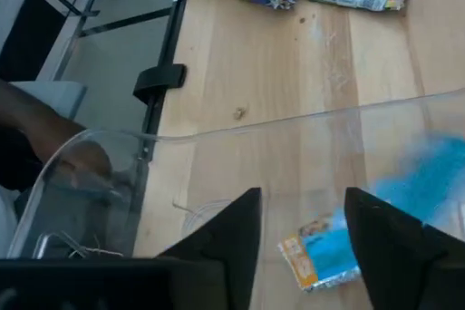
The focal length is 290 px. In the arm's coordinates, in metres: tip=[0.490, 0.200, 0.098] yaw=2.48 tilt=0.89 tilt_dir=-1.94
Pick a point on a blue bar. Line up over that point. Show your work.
Blue bar: at (434, 179)
Spot straight below the gripper: (341, 241)
Gap right in the image ~ 0.065 m
Gap up in the image ~ 0.038 m
Image right, in the arm's axes = (cos(yaw), sin(yaw)) = (cos(2.48), sin(2.48)) = (-0.789, 0.614)
Image up, in the arm's axes = (-sin(yaw), cos(yaw)) = (-0.614, -0.789)
Move = gap right * image right + gap up * image up = 0.065 * (-0.789, 0.614) + 0.038 * (-0.614, -0.789) = (-0.075, 0.010) m
Goal = tip + move = (0.490, 0.200) + (-0.075, 0.010) = (0.415, 0.210) m
Length of the move = sqrt((-0.075)**2 + 0.010**2) = 0.076 m
Lined up before moving (within 0.02 m)? 0.076 >= 0.02, so no
